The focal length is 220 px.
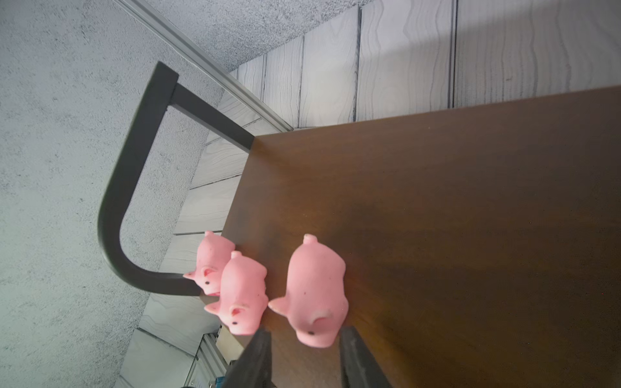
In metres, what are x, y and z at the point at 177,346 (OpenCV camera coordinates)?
(-0.392, 0.404, 0.658)

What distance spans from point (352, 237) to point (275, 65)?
0.51m

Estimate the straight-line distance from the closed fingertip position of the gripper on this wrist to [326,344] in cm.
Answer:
1.5

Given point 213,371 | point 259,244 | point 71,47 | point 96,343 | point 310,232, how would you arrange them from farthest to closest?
point 213,371 > point 96,343 > point 71,47 > point 259,244 > point 310,232

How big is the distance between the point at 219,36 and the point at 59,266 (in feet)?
1.88

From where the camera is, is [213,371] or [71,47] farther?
[213,371]

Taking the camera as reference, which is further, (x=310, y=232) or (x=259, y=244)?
(x=259, y=244)

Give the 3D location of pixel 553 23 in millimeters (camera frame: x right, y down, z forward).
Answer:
(274, -186, 241)

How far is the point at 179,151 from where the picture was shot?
56.5cm

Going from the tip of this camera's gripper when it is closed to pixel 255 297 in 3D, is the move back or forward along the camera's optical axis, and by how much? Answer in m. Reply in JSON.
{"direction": "forward", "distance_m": 0.045}

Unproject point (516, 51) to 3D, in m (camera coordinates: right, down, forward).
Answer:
(0.257, -0.173, 0.265)

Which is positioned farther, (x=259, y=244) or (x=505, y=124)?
(x=259, y=244)

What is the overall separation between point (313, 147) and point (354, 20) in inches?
12.51

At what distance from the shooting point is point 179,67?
537 mm

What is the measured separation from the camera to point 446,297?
9.0 cm

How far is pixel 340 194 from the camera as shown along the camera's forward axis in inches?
5.47

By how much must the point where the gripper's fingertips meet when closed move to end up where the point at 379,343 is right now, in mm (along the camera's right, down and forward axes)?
(29, 10, 6)

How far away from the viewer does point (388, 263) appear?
108 mm

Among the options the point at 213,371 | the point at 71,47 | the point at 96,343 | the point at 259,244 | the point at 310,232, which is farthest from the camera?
the point at 213,371

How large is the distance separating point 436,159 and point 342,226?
0.195ft

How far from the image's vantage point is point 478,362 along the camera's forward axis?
0.08 metres

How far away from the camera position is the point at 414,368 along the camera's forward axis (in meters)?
0.09

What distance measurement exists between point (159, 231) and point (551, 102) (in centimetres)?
69.1

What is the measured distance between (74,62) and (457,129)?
2.134 ft

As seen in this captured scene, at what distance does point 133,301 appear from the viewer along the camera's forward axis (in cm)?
56.0

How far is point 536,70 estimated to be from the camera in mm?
253

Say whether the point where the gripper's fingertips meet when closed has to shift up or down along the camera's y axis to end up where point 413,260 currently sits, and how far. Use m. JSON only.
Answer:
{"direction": "up", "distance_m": 0.026}
